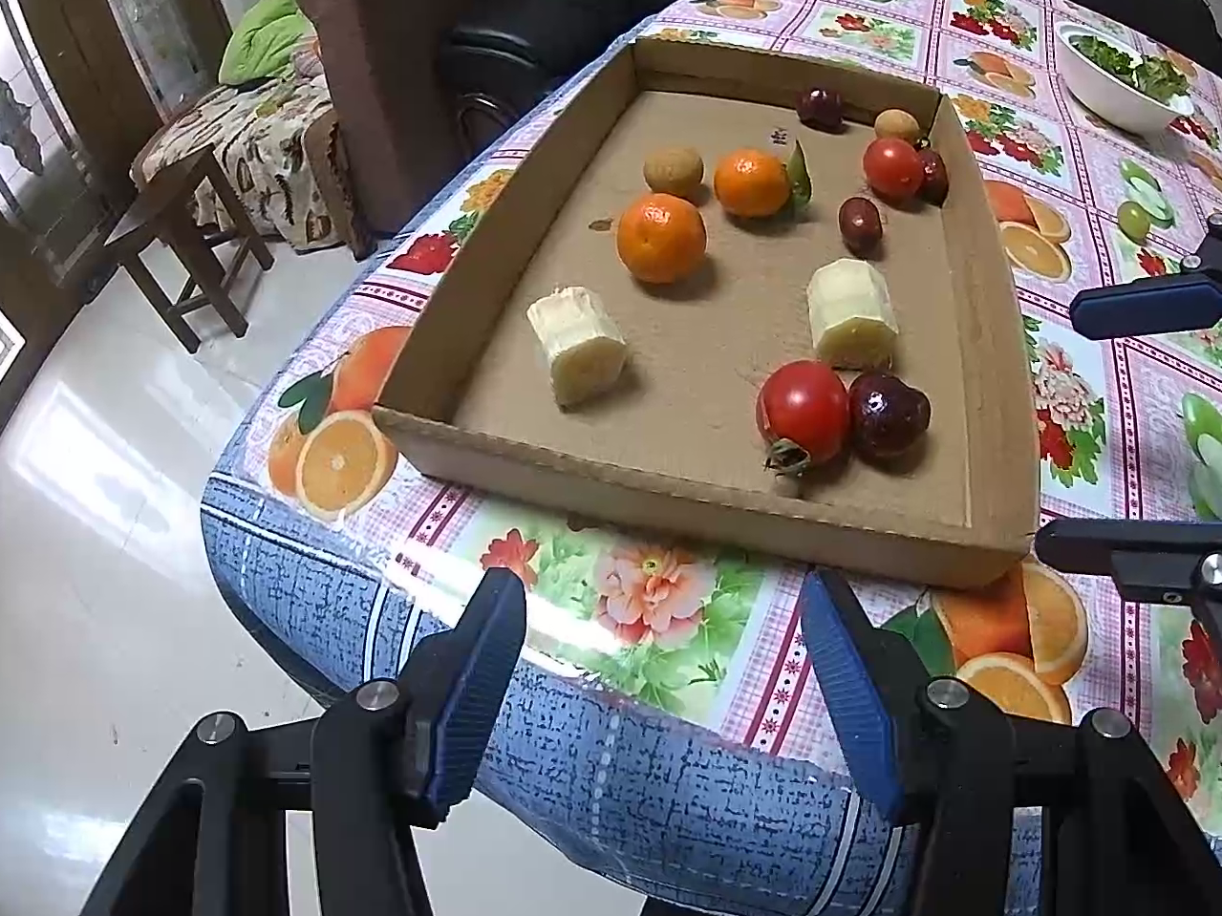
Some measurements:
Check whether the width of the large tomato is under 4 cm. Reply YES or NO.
YES

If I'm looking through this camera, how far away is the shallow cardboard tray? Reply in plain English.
The shallow cardboard tray sits about 15.3 cm away.

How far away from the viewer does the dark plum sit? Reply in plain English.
Somewhere near 18.0 cm.

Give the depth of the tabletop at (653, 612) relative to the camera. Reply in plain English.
Approximately 16.9 cm.

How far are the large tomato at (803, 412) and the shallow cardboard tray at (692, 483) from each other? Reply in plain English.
About 4.4 cm.

